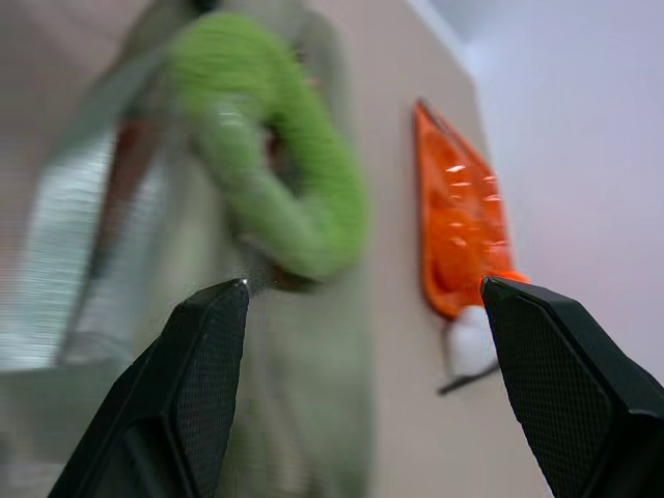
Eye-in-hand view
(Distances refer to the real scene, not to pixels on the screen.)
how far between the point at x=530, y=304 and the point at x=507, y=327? Estimated: 13 millimetres.
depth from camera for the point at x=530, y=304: Close to 78 millimetres.
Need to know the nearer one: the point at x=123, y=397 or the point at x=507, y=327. The point at x=123, y=397 is the nearer one.
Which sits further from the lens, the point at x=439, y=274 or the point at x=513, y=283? It's the point at x=439, y=274.
